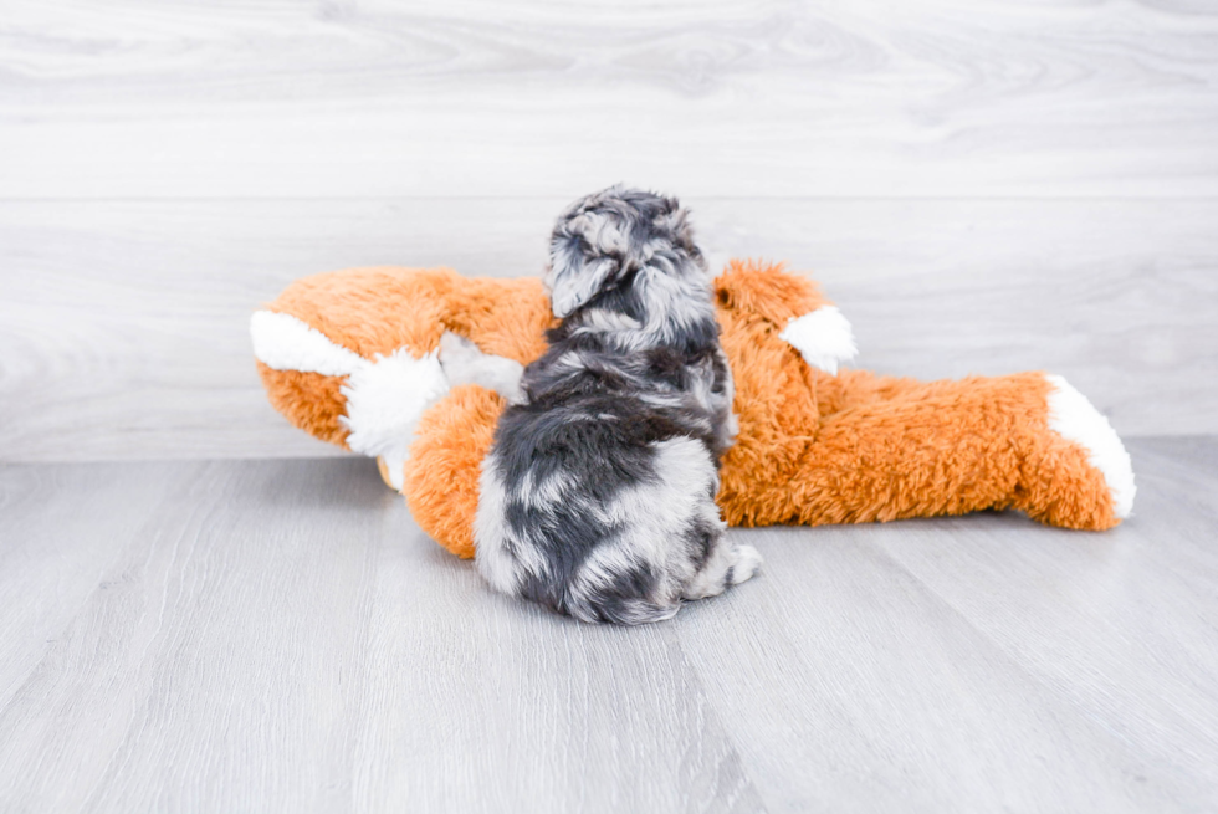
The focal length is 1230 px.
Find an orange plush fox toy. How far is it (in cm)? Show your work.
Position in the image: (779, 404)
Endpoints: (257, 348), (1127, 460)
Apparent span = sqrt((1127 - 257)**2 + (460 - 348)**2) = 877 px
True span ~ 56.0 cm
Depth = focal length * true span / apparent span = 1230 * 56.0 / 877 = 78.5 cm
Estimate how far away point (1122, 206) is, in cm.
95.4
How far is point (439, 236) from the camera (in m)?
0.905
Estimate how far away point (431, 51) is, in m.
0.881
